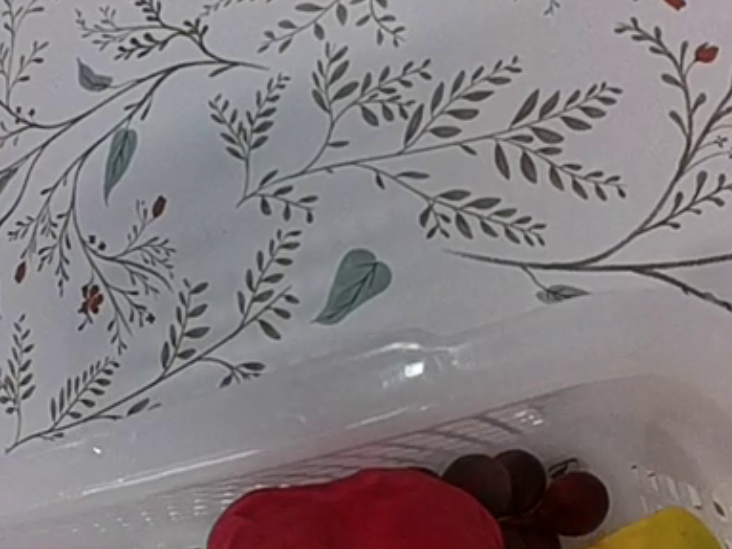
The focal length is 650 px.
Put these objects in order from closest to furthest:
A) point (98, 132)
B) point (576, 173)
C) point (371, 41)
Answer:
point (576, 173) < point (371, 41) < point (98, 132)

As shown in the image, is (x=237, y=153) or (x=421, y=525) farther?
(x=237, y=153)

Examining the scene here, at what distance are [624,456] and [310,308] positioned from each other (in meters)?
0.119

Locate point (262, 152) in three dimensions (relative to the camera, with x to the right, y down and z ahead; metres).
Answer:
(-0.039, -0.046, 0.239)

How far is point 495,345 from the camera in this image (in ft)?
0.683

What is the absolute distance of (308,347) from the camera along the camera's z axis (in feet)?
0.752

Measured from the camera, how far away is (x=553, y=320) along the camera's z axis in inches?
8.04

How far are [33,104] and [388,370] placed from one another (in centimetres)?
21.3

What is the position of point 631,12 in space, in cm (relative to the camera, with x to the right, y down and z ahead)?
(9.2, -9.2, 20.2)

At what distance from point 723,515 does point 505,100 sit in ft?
0.519

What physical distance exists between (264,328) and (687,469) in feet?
0.509

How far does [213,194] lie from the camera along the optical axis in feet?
0.801

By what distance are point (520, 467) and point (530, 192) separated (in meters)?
0.088

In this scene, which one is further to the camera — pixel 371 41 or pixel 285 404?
pixel 371 41

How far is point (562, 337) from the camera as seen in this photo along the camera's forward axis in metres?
0.203

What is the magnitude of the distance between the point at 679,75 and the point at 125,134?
0.217 meters

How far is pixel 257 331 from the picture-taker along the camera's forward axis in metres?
0.235

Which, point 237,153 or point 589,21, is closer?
point 589,21

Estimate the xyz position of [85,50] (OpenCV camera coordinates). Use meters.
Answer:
(-0.130, -0.104, 0.271)

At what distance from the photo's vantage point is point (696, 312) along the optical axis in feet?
0.626

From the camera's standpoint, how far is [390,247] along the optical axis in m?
0.222

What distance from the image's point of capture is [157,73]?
0.257m

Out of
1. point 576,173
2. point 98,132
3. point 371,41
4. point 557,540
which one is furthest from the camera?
point 98,132
